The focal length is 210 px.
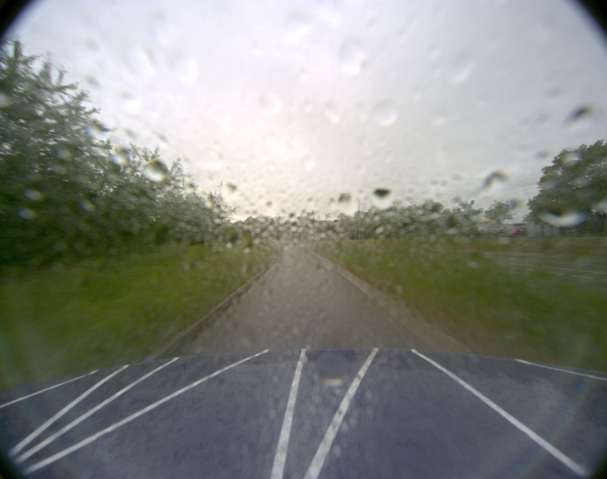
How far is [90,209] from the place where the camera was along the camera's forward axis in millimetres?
8083

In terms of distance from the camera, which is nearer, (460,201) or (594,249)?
(594,249)

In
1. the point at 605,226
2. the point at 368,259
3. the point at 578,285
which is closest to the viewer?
the point at 578,285

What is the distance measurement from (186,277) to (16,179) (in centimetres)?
488

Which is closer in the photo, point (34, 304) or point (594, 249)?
point (34, 304)

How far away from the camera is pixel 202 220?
2275 cm

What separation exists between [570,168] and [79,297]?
3926cm

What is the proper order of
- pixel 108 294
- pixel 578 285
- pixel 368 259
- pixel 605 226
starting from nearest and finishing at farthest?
1. pixel 578 285
2. pixel 108 294
3. pixel 368 259
4. pixel 605 226

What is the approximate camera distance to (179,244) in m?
20.5

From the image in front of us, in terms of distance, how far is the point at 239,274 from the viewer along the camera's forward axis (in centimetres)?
837

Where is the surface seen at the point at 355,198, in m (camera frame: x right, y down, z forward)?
(8.77, -7.48, 36.62)

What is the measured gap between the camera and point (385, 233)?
165 ft

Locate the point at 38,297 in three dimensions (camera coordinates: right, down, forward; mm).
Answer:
(-4303, 897, 3447)

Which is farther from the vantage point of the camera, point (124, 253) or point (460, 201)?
point (460, 201)

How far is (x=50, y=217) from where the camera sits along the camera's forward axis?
730cm

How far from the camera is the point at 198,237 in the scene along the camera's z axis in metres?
22.8

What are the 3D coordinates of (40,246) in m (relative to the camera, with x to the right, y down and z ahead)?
(-9.42, 0.15, 7.61)

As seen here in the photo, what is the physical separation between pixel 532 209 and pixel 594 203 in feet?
23.3

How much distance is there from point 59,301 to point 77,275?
132 centimetres

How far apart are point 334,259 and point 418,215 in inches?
1168

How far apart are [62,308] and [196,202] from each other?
22461 mm

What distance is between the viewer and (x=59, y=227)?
22.6 feet

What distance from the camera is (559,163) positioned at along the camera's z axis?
2497 centimetres
